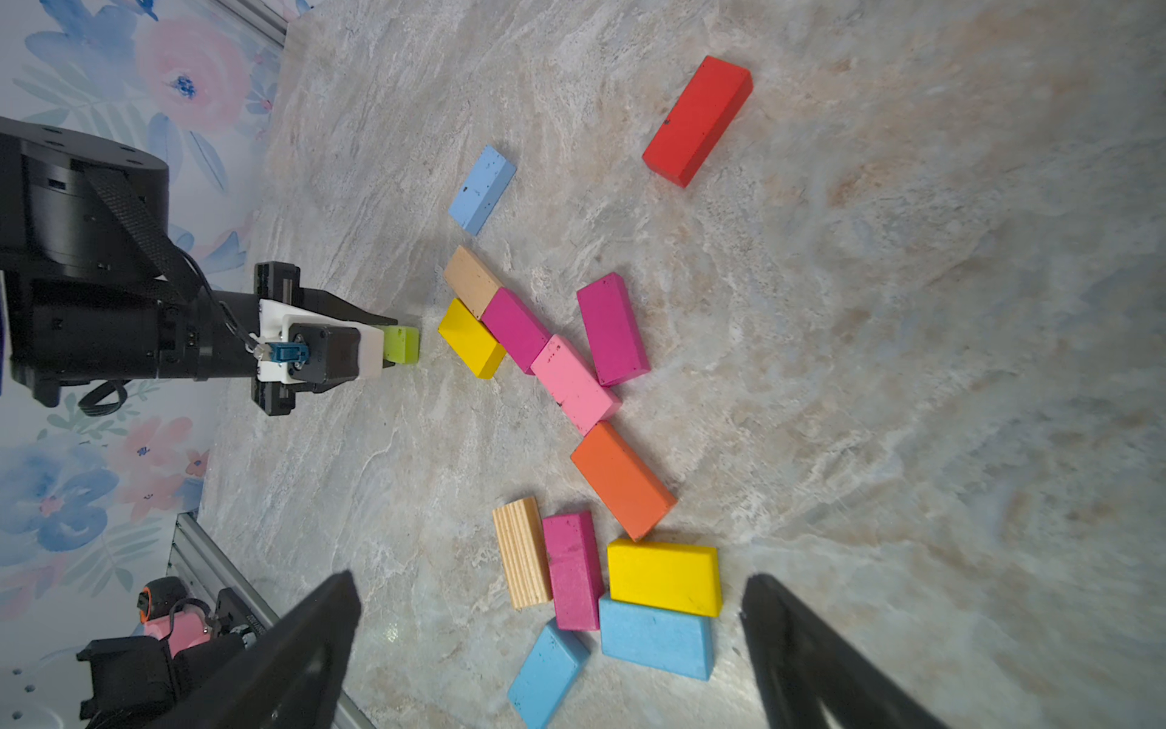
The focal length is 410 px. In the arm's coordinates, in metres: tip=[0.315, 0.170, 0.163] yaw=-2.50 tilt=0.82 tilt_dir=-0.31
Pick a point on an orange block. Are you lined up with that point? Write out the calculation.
Orange block: pixel (637, 499)
Going straight down, the gripper lands at: (709, 510)
Offset right in the picture ≈ -0.035 m
Offset up in the picture ≈ 0.005 m
Picture right, in the arm's axes = (cos(yaw), sin(yaw)) = (cos(-2.50), sin(-2.50)) = (-0.801, -0.598)
Picture up, in the arm's axes = (-sin(yaw), cos(yaw)) = (0.598, -0.801)
Move = offset right × picture right + offset up × picture up = -0.035 × (-0.801, -0.598) + 0.005 × (0.598, -0.801) = (0.031, 0.017) m
Target = tip + move = (0.315, 0.170) + (0.031, 0.017) = (0.346, 0.187) m
Length of the move = √(0.031² + 0.017²) = 0.035 m
Lined up (within 0.02 m)? 0.035 ≥ 0.02, so no
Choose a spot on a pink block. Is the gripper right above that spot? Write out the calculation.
Pink block: pixel (609, 317)
Going straight down, the gripper lands at: (709, 510)
Offset right in the picture ≈ -0.050 m
Offset up in the picture ≈ 0.106 m
Picture right, in the arm's axes = (cos(yaw), sin(yaw)) = (cos(-2.50), sin(-2.50)) = (-0.801, -0.598)
Picture up, in the arm's axes = (-sin(yaw), cos(yaw)) = (0.598, -0.801)
Move = offset right × picture right + offset up × picture up = -0.050 × (-0.801, -0.598) + 0.106 × (0.598, -0.801) = (0.103, -0.055) m
Target = tip + move = (0.315, 0.170) + (0.103, -0.055) = (0.418, 0.115) m
Length of the move = √(0.103² + (-0.055)²) = 0.117 m
Lined up (within 0.02 m)? 0.117 ≥ 0.02, so no
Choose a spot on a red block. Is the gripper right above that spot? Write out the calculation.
Red block: pixel (718, 89)
Going straight down, the gripper lands at: (709, 510)
Offset right in the picture ≈ 0.023 m
Offset up in the picture ≈ 0.218 m
Picture right, in the arm's axes = (cos(yaw), sin(yaw)) = (cos(-2.50), sin(-2.50)) = (-0.801, -0.598)
Picture up, in the arm's axes = (-sin(yaw), cos(yaw)) = (0.598, -0.801)
Move = offset right × picture right + offset up × picture up = 0.023 × (-0.801, -0.598) + 0.218 × (0.598, -0.801) = (0.112, -0.188) m
Target = tip + move = (0.315, 0.170) + (0.112, -0.188) = (0.427, -0.018) m
Length of the move = √(0.112² + (-0.188)²) = 0.219 m
Lined up (within 0.02 m)? 0.219 ≥ 0.02, so no
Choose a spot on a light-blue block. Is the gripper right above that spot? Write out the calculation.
Light-blue block: pixel (556, 659)
Going straight down, the gripper lands at: (709, 510)
Offset right in the picture ≈ -0.091 m
Offset up in the picture ≈ -0.085 m
Picture right, in the arm's axes = (cos(yaw), sin(yaw)) = (cos(-2.50), sin(-2.50)) = (-0.801, -0.598)
Picture up, in the arm's axes = (-sin(yaw), cos(yaw)) = (0.598, -0.801)
Move = offset right × picture right + offset up × picture up = -0.091 × (-0.801, -0.598) + (-0.085) × (0.598, -0.801) = (0.022, 0.123) m
Target = tip + move = (0.315, 0.170) + (0.022, 0.123) = (0.337, 0.293) m
Length of the move = √(0.022² + 0.123²) = 0.125 m
Lined up (within 0.02 m)? 0.125 ≥ 0.02, so no
